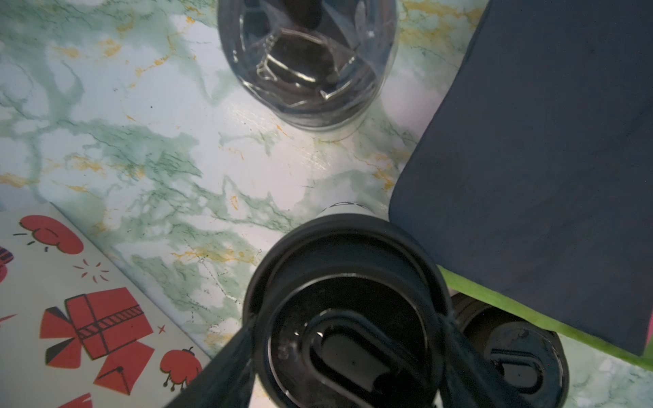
Estimate how far from the lens point column 283, row 363 is.
[A] 0.084 m
[B] 0.050 m
[A]
Work out how far point column 201, row 199 is from the camera's viewpoint.
[A] 0.101 m
[B] 0.200 m
[B]
What distance separates point column 273, row 103 from the camera?
[A] 0.145 m
[B] 0.084 m
[B]
Is the camera closer to point column 329, row 200 than to point column 349, row 89?
[A] No
[B] Yes
[A]
depth of point column 367, row 77
[A] 0.080 m
[B] 0.038 m
[A]
Tell me the distance from the viewpoint to point column 300, row 280.
[A] 0.426 m
[B] 0.136 m
[C] 0.077 m
[D] 0.241 m
[C]
Can you estimate how far point column 300, row 280 is from point column 273, row 103?
[A] 0.060 m
[B] 0.034 m
[A]
